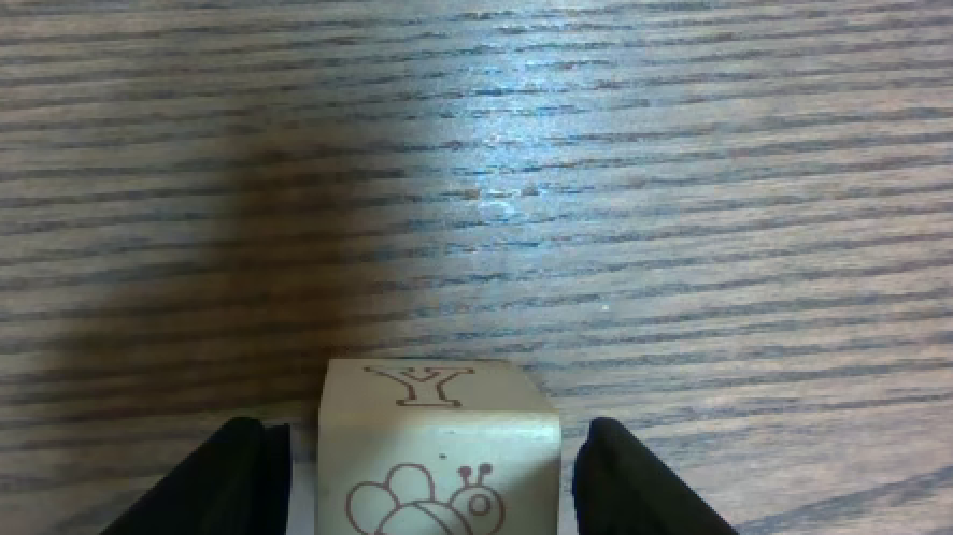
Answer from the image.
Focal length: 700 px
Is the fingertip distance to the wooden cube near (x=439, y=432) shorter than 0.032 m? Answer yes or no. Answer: yes
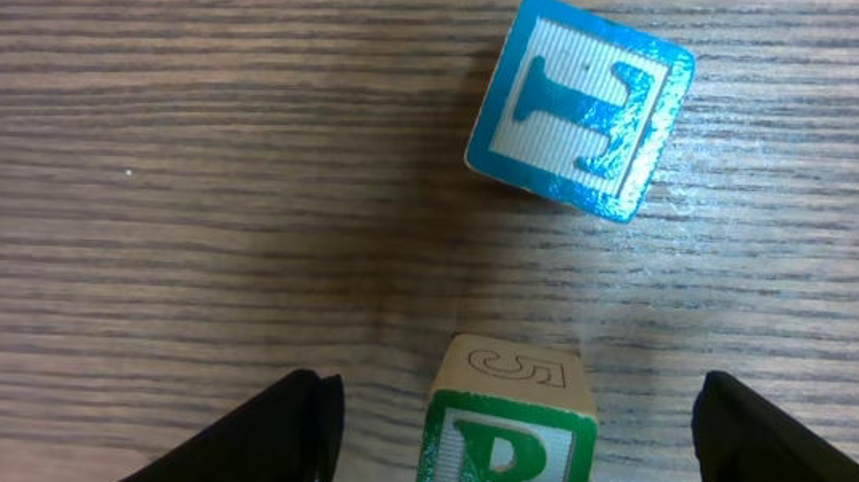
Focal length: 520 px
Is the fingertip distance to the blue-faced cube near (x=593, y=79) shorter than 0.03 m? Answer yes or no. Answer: no
